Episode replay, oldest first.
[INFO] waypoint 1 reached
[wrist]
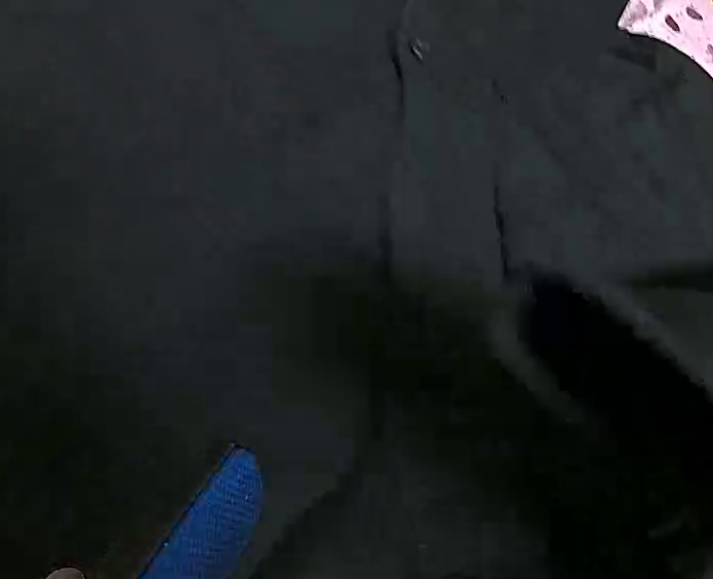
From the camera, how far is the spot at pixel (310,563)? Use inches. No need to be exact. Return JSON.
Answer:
{"result_in": 6}
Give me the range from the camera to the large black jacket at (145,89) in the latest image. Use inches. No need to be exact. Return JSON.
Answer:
{"result_in": 7}
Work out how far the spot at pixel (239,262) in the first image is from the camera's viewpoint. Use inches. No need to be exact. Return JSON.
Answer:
{"result_in": 7}
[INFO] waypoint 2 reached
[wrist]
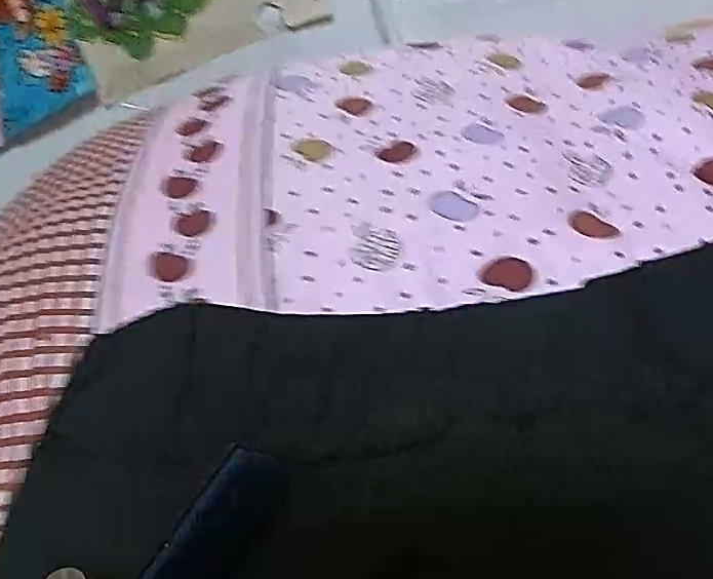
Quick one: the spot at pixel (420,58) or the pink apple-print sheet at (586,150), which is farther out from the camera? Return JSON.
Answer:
{"result": "spot at pixel (420,58)"}
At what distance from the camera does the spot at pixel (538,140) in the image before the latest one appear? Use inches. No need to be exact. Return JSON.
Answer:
{"result_in": 11}
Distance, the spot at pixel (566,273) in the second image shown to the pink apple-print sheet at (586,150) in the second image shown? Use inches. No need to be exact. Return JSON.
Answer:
{"result_in": 3}
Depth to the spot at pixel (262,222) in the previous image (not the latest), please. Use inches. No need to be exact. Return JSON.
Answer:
{"result_in": 8}
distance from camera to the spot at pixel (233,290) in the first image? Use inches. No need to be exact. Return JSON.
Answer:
{"result_in": 7}
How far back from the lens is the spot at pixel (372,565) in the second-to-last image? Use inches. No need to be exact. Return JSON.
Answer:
{"result_in": 6}
